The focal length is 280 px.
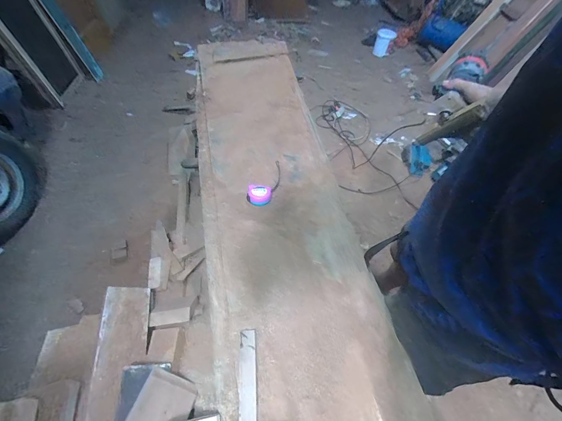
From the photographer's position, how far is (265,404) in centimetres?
57.2

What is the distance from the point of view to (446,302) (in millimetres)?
387

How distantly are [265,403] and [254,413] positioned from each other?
2.7 centimetres

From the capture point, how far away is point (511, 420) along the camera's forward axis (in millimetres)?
1052

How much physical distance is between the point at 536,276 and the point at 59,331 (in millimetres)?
985

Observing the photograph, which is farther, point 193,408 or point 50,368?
point 50,368

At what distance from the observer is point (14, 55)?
6.570 ft

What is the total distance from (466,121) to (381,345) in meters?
0.520

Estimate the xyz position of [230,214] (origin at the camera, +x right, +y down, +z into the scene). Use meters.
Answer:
(-0.143, 0.010, 0.809)

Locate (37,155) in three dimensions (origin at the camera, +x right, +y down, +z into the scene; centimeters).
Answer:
(-155.3, -34.9, 181.0)

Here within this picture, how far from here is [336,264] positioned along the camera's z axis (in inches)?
29.25

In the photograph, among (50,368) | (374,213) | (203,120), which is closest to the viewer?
(50,368)

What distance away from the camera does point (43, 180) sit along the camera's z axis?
1816mm

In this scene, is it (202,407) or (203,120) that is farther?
(203,120)

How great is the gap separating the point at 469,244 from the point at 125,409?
716 mm

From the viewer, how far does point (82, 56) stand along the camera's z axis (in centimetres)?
222.9

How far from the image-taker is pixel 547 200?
0.199 metres

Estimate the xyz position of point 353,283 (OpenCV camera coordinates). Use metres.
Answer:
(0.181, 0.184, 0.716)

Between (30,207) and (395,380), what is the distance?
2.192 metres

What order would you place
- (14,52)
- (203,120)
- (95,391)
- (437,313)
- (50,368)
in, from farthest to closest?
1. (14,52)
2. (203,120)
3. (50,368)
4. (95,391)
5. (437,313)

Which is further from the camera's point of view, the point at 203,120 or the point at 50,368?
the point at 203,120

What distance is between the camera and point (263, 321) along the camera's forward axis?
0.649m

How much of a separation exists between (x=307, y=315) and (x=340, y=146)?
60.31 inches
